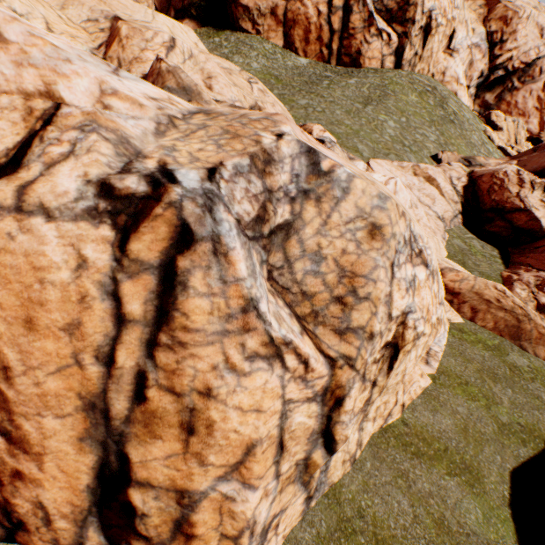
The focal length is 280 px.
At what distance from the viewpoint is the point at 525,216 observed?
18.8 meters

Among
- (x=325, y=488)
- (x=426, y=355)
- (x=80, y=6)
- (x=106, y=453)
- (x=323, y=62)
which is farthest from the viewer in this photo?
(x=323, y=62)

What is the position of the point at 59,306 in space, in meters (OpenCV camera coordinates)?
(-3.58, 0.58, 4.75)

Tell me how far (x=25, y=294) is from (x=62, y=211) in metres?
1.50

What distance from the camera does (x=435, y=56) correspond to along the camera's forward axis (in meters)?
41.7

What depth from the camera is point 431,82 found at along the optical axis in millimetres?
39069

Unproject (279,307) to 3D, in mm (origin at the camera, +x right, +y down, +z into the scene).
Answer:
(150, 743, 5931)

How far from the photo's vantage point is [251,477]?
17.8 feet

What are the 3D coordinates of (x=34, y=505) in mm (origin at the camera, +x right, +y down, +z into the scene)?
(-4636, 4552, 5483)

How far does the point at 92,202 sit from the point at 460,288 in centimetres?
1510

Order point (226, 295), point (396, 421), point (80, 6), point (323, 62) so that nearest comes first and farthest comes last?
point (226, 295), point (396, 421), point (80, 6), point (323, 62)

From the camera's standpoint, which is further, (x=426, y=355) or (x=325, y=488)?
(x=426, y=355)

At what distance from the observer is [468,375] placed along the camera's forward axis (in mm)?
10745

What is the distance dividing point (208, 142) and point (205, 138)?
0.51 feet

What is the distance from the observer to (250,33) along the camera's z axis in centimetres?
3553

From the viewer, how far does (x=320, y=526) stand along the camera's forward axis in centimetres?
677

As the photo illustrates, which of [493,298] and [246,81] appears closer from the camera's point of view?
[493,298]

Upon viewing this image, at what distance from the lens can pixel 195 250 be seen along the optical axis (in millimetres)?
4619

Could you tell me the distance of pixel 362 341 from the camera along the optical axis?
19.7ft

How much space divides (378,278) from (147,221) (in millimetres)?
4786

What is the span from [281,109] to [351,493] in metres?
22.3

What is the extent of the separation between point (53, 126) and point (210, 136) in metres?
2.83

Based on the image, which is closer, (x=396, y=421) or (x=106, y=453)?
(x=106, y=453)
